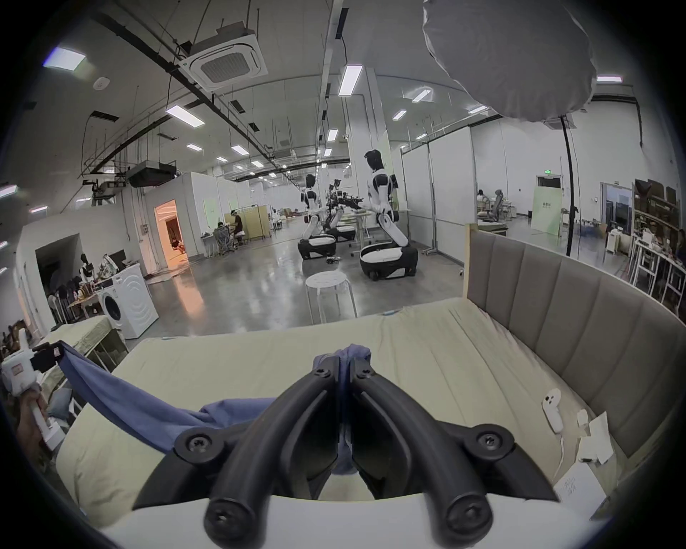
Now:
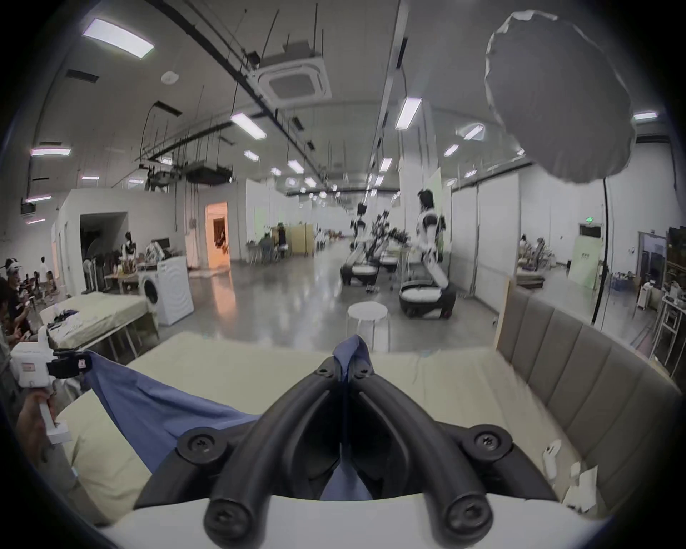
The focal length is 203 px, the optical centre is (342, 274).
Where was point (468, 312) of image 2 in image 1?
[433, 267]
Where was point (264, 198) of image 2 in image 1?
[212, 187]
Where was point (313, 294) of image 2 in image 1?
[278, 275]
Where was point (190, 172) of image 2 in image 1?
[134, 175]
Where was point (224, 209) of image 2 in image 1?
[174, 208]
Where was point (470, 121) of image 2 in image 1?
[417, 85]
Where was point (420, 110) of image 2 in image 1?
[363, 77]
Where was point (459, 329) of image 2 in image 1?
[426, 285]
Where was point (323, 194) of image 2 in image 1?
[273, 174]
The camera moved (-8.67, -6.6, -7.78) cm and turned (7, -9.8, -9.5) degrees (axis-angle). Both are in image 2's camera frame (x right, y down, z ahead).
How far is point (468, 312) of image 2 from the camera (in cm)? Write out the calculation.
Same point in image 1: (433, 267)
Lens distortion: too large to triangulate
Depth ≈ 244.2 cm
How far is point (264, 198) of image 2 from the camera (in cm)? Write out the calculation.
Same point in image 1: (212, 187)
Lens distortion: too large to triangulate
Depth ≈ 764.9 cm
